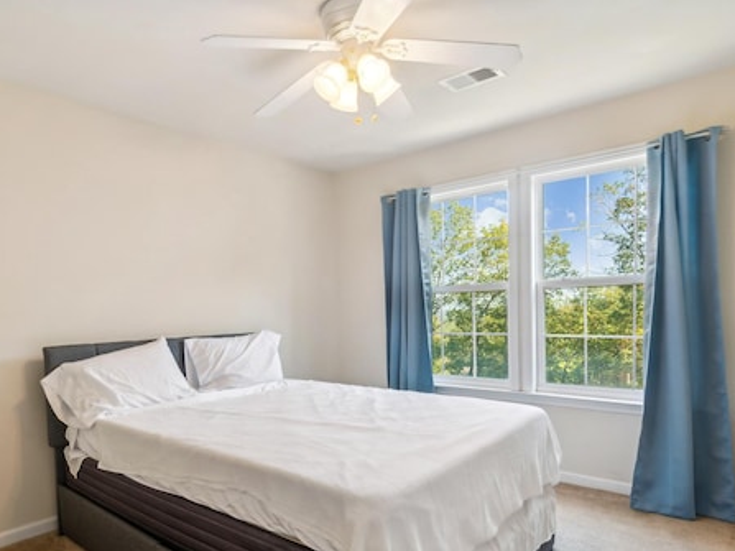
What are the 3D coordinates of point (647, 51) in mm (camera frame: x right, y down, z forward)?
(1365, -1102, 2599)

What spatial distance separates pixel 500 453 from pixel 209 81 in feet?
7.54

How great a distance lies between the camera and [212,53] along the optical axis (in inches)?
89.2

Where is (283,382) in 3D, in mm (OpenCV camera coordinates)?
(-589, 741, 3193)

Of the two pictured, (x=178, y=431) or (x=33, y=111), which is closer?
(x=178, y=431)

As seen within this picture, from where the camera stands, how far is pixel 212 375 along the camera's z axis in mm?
2946

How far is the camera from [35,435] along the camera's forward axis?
239cm

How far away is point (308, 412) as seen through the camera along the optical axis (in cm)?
231

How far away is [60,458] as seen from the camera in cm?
239

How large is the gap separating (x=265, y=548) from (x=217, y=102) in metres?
2.42

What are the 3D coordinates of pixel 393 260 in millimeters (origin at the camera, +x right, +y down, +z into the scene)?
(193, -112, 3951)

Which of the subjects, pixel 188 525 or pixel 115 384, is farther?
pixel 115 384

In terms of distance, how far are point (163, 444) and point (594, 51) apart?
2734mm

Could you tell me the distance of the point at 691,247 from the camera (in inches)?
113

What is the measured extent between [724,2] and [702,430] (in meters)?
2.11

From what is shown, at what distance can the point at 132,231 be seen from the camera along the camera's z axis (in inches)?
114

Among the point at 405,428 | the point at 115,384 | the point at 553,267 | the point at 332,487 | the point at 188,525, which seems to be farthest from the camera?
the point at 553,267

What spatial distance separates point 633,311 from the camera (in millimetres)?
3193

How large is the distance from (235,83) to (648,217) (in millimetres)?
2502

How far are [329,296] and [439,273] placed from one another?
3.41ft

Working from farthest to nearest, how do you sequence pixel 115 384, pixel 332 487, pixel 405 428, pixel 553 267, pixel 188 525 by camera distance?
pixel 553 267
pixel 115 384
pixel 405 428
pixel 188 525
pixel 332 487

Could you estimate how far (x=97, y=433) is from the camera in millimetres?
2122

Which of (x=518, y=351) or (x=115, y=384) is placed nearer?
(x=115, y=384)
